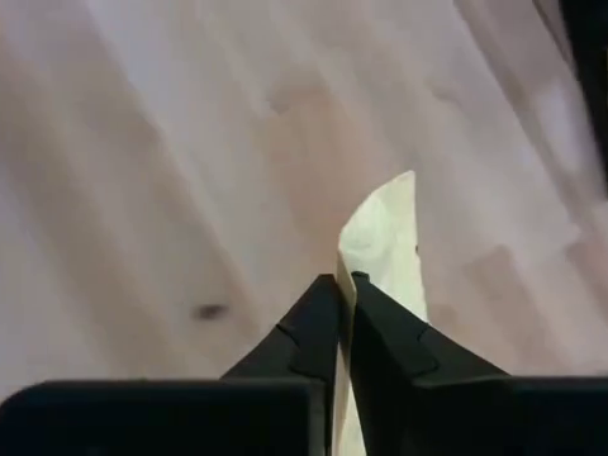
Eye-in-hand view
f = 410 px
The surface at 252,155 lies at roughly 7.9 in from the camera.
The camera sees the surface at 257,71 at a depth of 8.1 in.
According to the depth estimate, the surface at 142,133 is 7.7 in from the camera.
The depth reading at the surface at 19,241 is 7.4 in.
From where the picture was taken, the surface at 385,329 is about 3.0 in away.
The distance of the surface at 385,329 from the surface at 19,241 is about 7.2 in.
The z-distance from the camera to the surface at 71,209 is 7.5 in.
